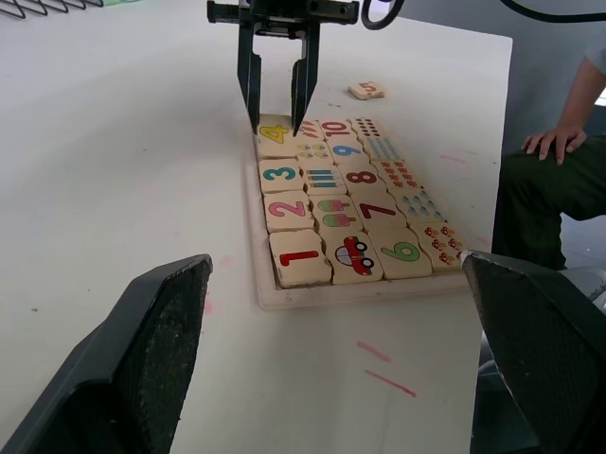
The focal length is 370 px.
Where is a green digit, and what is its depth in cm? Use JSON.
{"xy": [411, 255], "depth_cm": 20.4}
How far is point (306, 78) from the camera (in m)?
0.272
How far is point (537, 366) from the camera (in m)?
0.071
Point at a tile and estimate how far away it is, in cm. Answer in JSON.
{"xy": [301, 264], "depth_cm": 19.0}
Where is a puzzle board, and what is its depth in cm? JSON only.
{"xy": [342, 240], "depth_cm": 20.8}
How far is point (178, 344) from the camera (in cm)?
7.7
